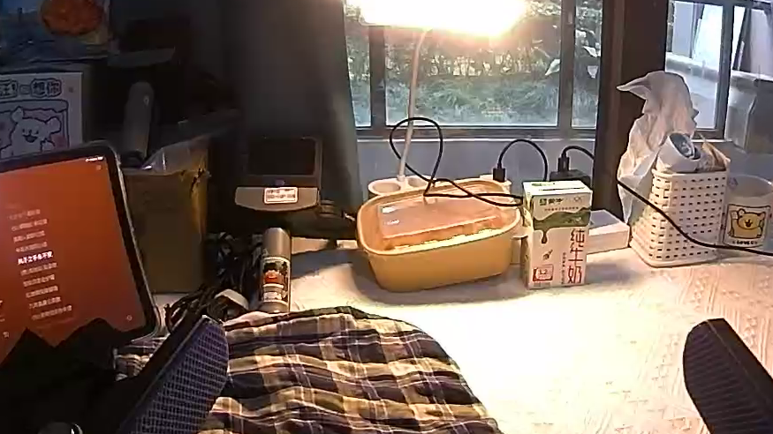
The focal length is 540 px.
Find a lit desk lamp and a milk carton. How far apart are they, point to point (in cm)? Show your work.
Lit desk lamp: pixel (442, 9), depth ≈ 49.3 cm
Milk carton: pixel (556, 234), depth ≈ 55.2 cm
Gap across the image ≈ 24.6 cm
Depth gap = 55.2 - 49.3 = 5.9 cm
Distance = √(gap across the image² + depth gap²) = √(24.6² + 5.9²) = 25.3 cm
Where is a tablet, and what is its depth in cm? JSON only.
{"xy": [11, 265], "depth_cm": 33.3}
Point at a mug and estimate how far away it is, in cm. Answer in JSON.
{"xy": [753, 213], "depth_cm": 59.7}
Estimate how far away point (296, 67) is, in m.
0.556
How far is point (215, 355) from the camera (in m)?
0.096
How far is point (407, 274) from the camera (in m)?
0.538
